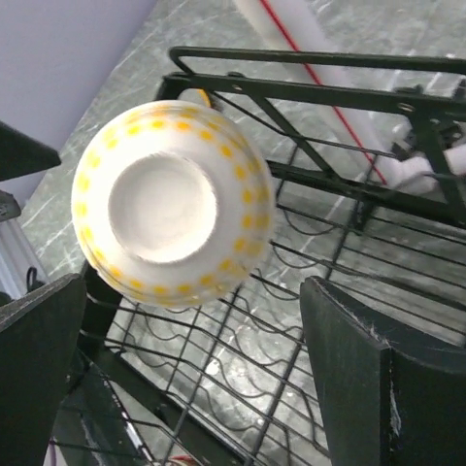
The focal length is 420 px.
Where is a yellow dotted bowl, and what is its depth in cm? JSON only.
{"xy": [174, 199], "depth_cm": 20.0}
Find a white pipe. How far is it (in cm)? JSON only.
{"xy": [282, 19], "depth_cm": 18.3}
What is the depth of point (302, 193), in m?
0.471
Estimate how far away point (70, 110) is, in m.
0.766
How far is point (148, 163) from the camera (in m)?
0.198
